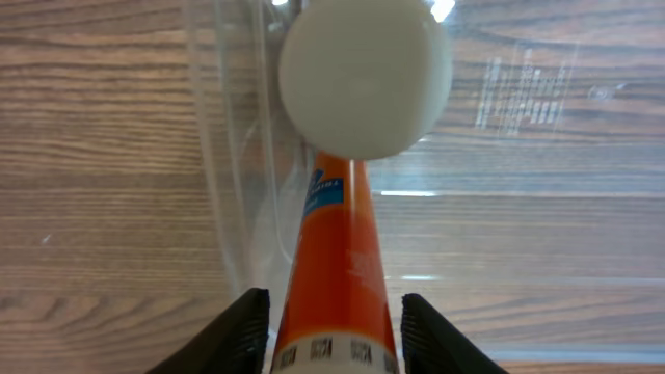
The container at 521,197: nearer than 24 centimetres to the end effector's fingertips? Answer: Yes.
